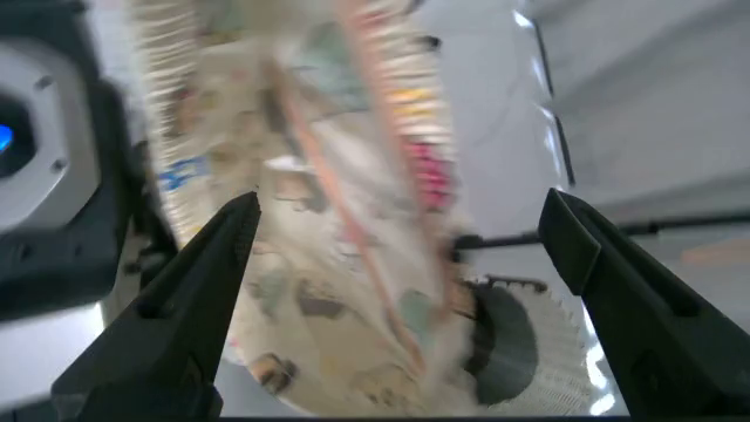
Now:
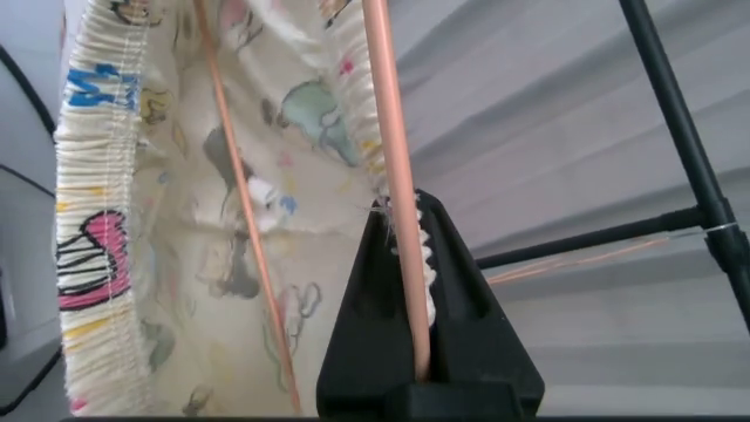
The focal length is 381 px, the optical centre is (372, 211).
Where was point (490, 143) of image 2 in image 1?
[699, 54]
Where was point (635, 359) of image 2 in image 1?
out of view
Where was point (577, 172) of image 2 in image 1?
out of view
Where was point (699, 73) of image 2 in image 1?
out of view
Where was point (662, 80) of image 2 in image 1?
out of view
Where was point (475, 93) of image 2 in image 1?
out of view
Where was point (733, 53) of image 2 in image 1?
out of view
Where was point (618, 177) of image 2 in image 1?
out of view
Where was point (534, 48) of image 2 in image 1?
out of view
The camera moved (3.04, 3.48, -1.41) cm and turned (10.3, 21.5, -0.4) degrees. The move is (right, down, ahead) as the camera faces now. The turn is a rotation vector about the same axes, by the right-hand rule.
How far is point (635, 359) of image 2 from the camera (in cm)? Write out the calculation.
Same point in image 1: out of view, so can't triangulate
Depth: about 107.5 cm
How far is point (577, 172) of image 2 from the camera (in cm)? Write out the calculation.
Same point in image 1: out of view, so can't triangulate
Depth: about 119.8 cm
